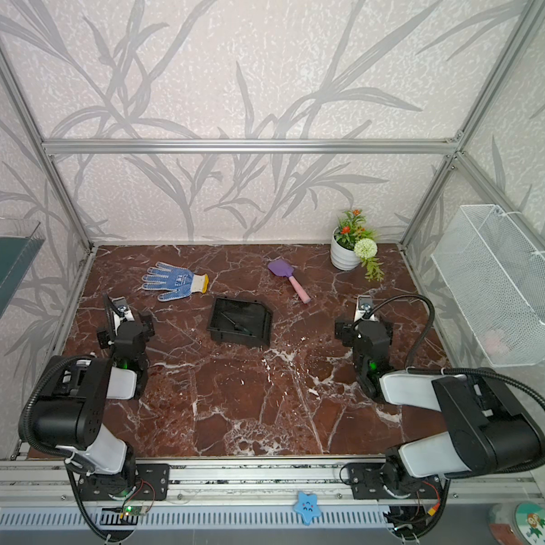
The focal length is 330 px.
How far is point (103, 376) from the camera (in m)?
0.512
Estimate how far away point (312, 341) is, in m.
0.989
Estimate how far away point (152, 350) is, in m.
0.962
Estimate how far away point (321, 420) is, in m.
0.843
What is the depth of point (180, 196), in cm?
112.7
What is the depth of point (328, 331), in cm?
100.8
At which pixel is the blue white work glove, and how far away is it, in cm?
(177, 283), 111.7 cm
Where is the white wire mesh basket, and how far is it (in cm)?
(522, 311), 63.6 cm
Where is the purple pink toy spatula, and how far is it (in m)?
(278, 266), 1.169 m
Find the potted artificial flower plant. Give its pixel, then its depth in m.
(355, 245), 1.037 m
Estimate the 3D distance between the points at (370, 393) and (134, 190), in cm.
90.4
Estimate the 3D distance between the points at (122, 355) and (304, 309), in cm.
57.6
